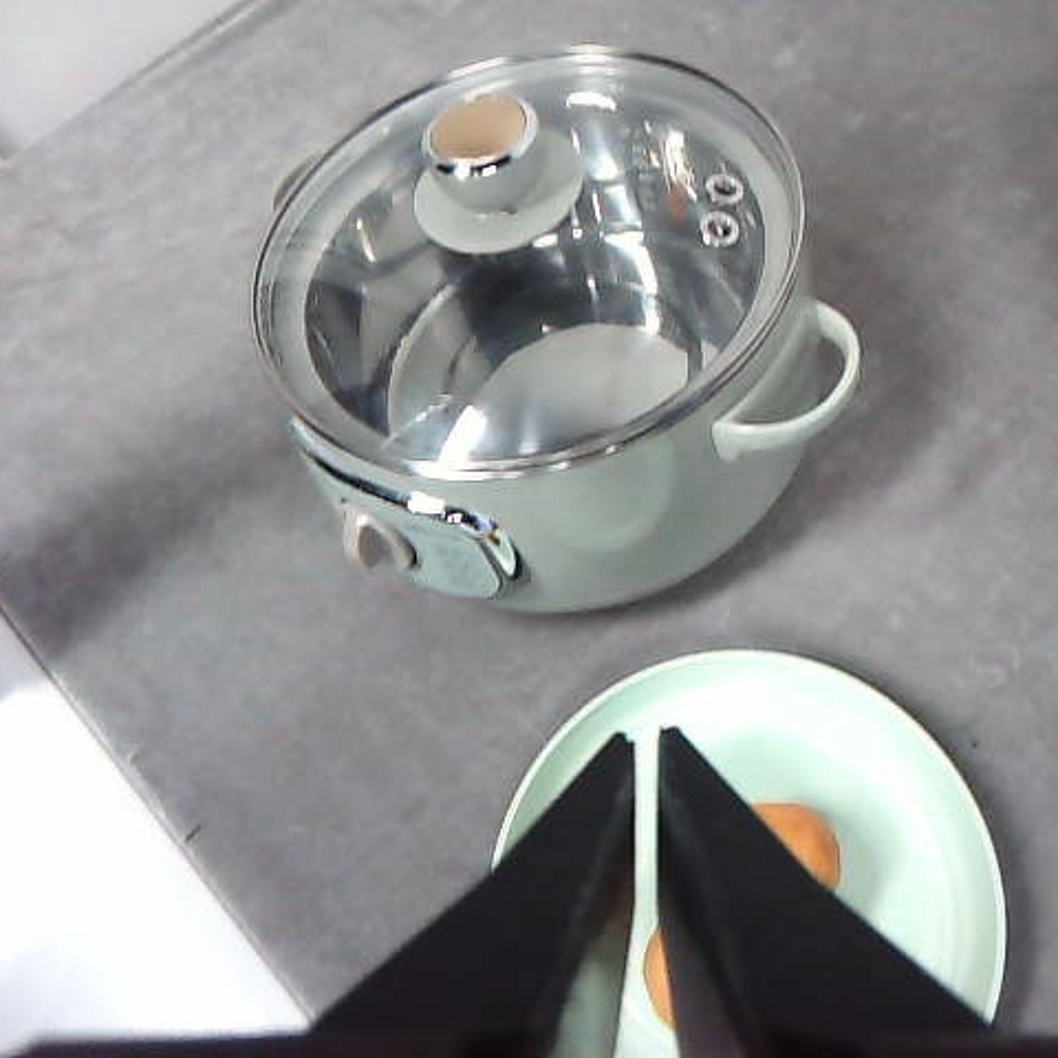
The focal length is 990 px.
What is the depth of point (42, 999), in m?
0.44
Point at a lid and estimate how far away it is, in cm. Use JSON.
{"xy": [430, 325], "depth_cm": 53.3}
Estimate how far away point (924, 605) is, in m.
0.47
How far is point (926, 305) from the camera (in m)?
0.55
